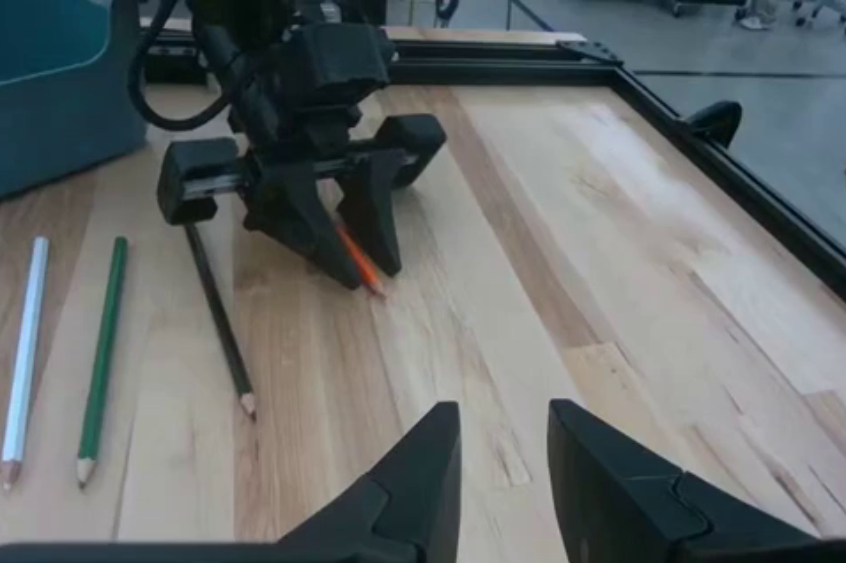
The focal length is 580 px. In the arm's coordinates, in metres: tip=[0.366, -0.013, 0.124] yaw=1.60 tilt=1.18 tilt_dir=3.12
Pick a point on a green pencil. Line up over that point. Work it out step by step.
Green pencil: pixel (101, 354)
Where the gripper would land: below the image
Offset right in the image ≈ -0.166 m
Offset up in the image ≈ 0.129 m
Image right, in the arm's axes = (cos(yaw), sin(yaw)) = (cos(1.60), sin(1.60)) = (-0.029, 1.000)
Image up, in the arm's axes = (-sin(yaw), cos(yaw)) = (-1.000, -0.029)
Move = offset right × image right + offset up × image up = -0.166 × (-0.029, 1.000) + 0.129 × (-1.000, -0.029) = (-0.124, -0.170) m
Goal = tip + move = (0.366, -0.013) + (-0.124, -0.170) = (0.242, -0.183) m
Distance to move = √((-0.124)² + (-0.170)²) = 0.210 m
Lined up before moving (within 0.02 m)? 0.210 ≥ 0.02, so no
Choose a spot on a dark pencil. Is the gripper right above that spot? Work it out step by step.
Dark pencil: pixel (218, 317)
Where the gripper would land: below the image
Offset right in the image ≈ -0.119 m
Offset up in the image ≈ 0.164 m
Image right, in the arm's axes = (cos(yaw), sin(yaw)) = (cos(1.60), sin(1.60)) = (-0.029, 1.000)
Image up, in the arm's axes = (-sin(yaw), cos(yaw)) = (-1.000, -0.029)
Move = offset right × image right + offset up × image up = -0.119 × (-0.029, 1.000) + 0.164 × (-1.000, -0.029) = (-0.161, -0.124) m
Goal = tip + move = (0.366, -0.013) + (-0.161, -0.124) = (0.205, -0.137) m
Distance to move = √((-0.161)² + (-0.124)²) = 0.203 m
Lined up (within 0.02 m)? 0.203 ≥ 0.02, so no
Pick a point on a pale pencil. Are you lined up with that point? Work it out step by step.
Pale pencil: pixel (22, 354)
Where the gripper would land: below the image
Offset right in the image ≈ -0.203 m
Offset up in the image ≈ 0.125 m
Image right, in the arm's axes = (cos(yaw), sin(yaw)) = (cos(1.60), sin(1.60)) = (-0.029, 1.000)
Image up, in the arm's axes = (-sin(yaw), cos(yaw)) = (-1.000, -0.029)
Move = offset right × image right + offset up × image up = -0.203 × (-0.029, 1.000) + 0.125 × (-1.000, -0.029) = (-0.119, -0.207) m
Goal = tip + move = (0.366, -0.013) + (-0.119, -0.207) = (0.247, -0.220) m
Distance to move = √((-0.119)² + (-0.207)²) = 0.239 m
Lined up (within 0.02 m)? 0.239 ≥ 0.02, so no
